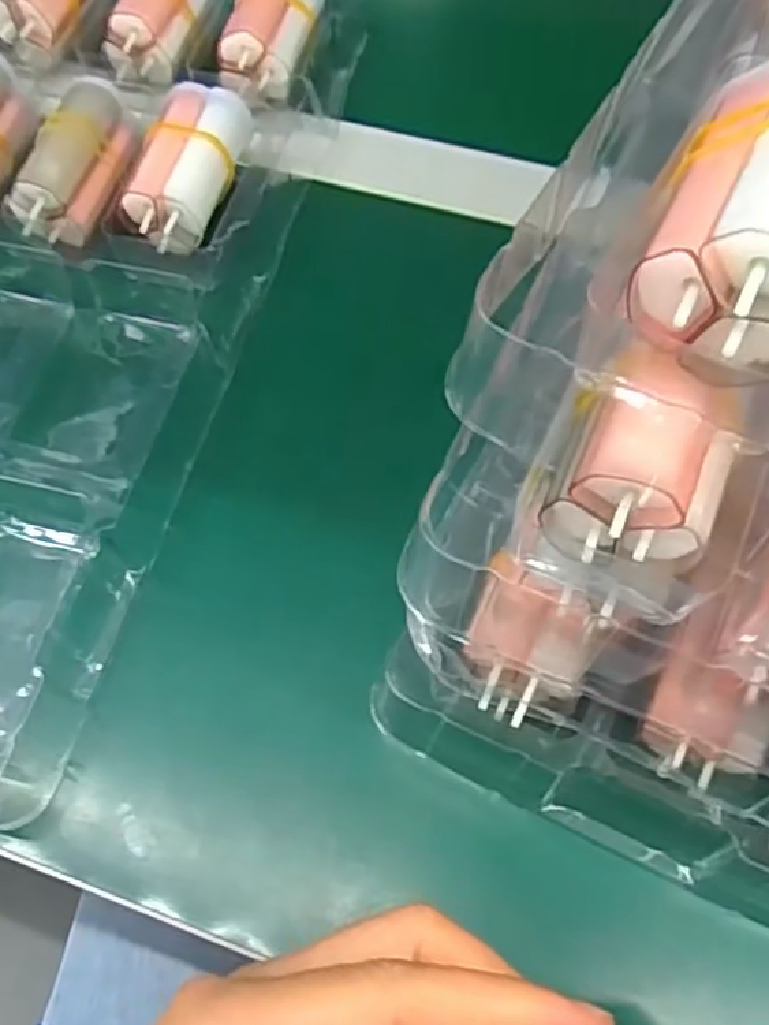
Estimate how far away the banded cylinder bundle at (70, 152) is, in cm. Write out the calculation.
Edges: (104, 80), (27, 235)
Physical size ≈ 7.0 cm
Size in pixels = √((104 - 27)² + (235 - 80)²) = 173 px
Focal length ≈ 820 px
Depth = focal length × physical size / size in pixels = 820 × 7.0 / 173 = 33.2 cm
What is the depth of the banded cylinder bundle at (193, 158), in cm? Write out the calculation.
Edges: (229, 90), (157, 251)
Physical size ≈ 7.0 cm
Size in pixels = √((229 - 157)² + (251 - 90)²) = 176 px
Depth = focal length × physical size / size in pixels = 820 × 7.0 / 176 = 32.6 cm
